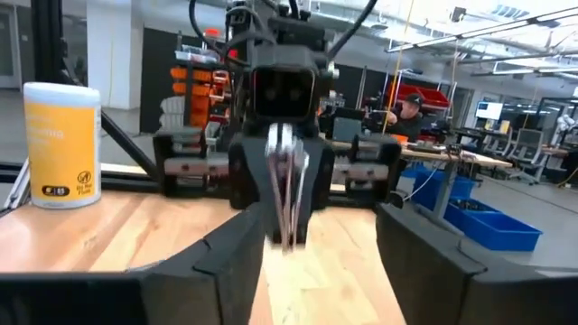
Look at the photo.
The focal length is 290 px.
**How far away from the viewer does pixel 184,72 sit (metres)?**
about 2.52 meters

**How far apart, point to point, are pixel 184,72 and pixel 498,70 (metres)?**
about 5.37 meters

**How far back from the lens is pixel 452,49 (metres)?**
about 5.05 meters

**which of pixel 14,48 and pixel 454,194 does the camera see from farther away**
pixel 14,48

**Compute the depth of pixel 498,70 in camera coordinates. Measure in metres.**
about 5.12 meters

